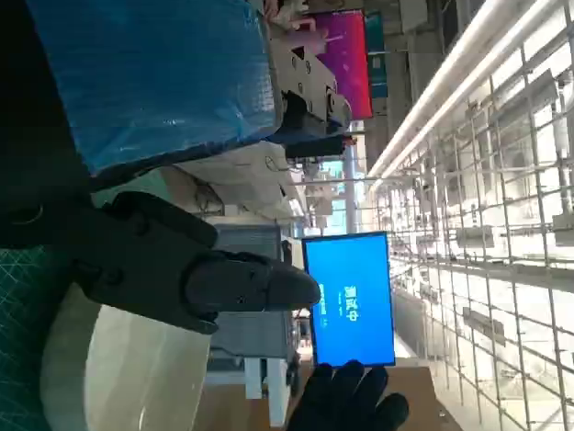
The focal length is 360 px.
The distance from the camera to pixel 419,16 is 4.62 m.
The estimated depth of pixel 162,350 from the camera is 0.43 m.
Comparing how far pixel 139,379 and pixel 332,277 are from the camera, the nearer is pixel 139,379.
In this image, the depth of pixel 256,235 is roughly 1.25 m.
